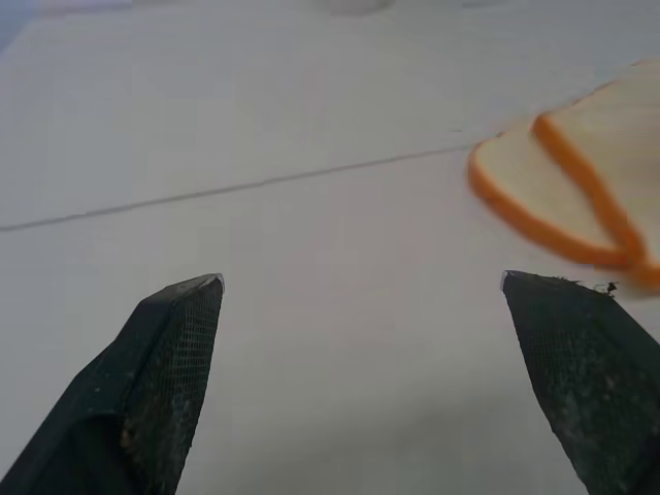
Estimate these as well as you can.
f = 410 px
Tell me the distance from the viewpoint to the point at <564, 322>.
0.075 metres

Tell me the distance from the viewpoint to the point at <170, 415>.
0.069 metres

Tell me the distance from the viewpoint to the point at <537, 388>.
0.083 metres

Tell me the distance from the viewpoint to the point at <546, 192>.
0.189 metres

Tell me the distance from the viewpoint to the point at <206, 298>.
0.090 metres

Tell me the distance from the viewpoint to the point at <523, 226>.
0.183 metres

